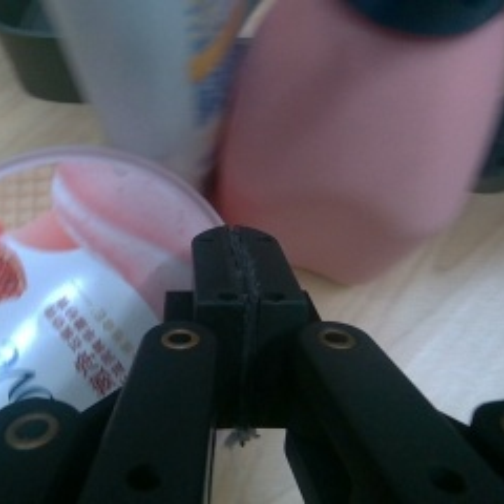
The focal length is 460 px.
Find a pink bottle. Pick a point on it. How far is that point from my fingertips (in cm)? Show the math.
Where the fingertips would meet: at (228, 282), depth: about 11.4 cm
Pink bottle: at (362, 135), depth: about 11.2 cm
Ahead = object depth - fingertip depth = 11.2 - 11.4 = -0.2 cm
Right of the fingertips: about 3.3 cm
Down from the fingertips: about -3.6 cm
Straight-line distance = sqrt(ahead^2 + right^2 + down^2) = sqrt((-0.2)^2 + 3.3^2 + (-3.6)^2) = 4.9 cm
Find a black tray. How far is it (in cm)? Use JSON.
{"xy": [22, 53], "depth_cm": 18.8}
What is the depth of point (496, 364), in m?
0.168
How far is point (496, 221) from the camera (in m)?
0.187
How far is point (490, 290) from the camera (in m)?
0.177
